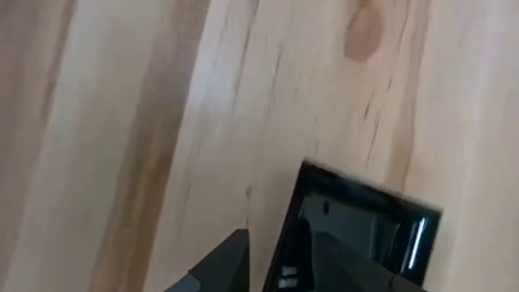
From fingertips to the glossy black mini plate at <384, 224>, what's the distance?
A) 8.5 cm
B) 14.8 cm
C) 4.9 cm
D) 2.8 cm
C
